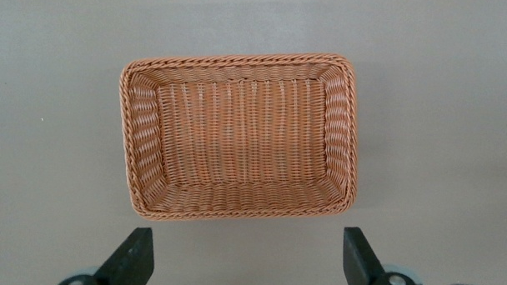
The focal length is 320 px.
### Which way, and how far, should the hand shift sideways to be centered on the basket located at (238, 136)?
left 4.2 centimetres

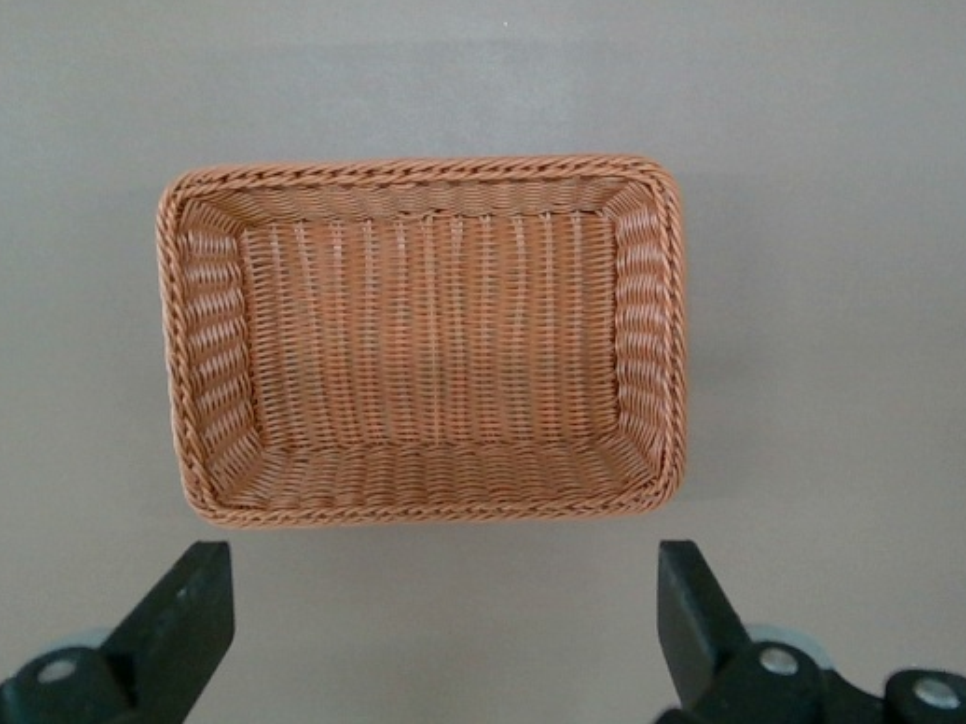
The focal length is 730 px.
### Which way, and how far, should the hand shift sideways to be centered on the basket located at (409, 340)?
left 5.2 centimetres

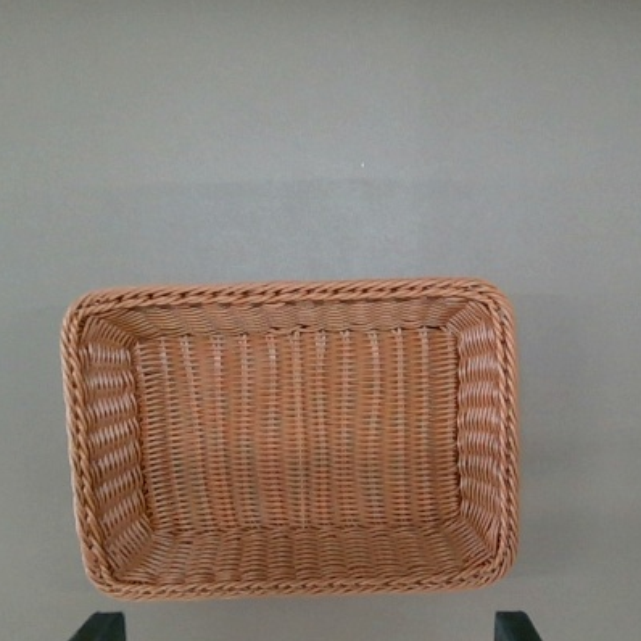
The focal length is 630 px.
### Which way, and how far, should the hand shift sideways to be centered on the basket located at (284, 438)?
left 4.8 centimetres

